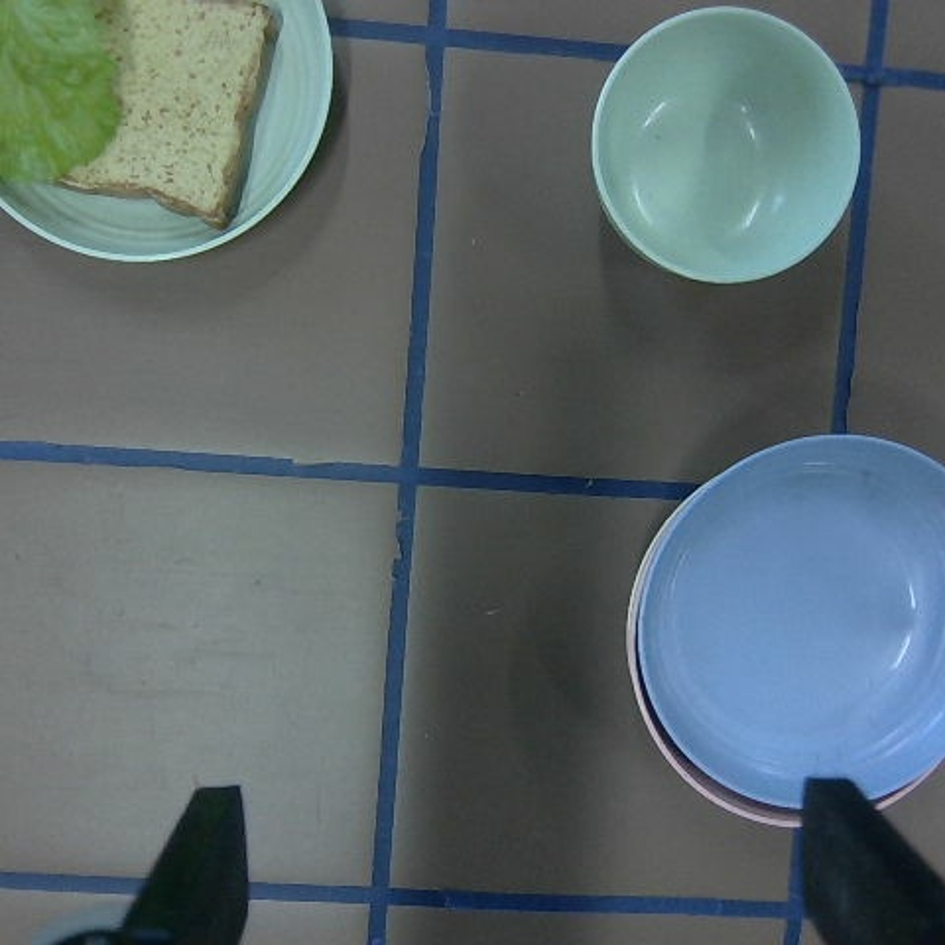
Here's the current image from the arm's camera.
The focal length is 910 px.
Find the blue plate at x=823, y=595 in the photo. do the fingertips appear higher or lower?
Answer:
Lower.
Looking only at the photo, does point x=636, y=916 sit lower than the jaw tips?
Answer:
Yes.
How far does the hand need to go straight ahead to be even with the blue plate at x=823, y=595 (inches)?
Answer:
13.9 inches.
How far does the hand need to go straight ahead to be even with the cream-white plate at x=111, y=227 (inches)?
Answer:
13.5 inches.
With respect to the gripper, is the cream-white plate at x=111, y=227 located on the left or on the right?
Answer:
Left.
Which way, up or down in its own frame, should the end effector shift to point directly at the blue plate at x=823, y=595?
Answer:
Down.
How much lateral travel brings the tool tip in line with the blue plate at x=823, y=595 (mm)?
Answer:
Right: 198 millimetres.
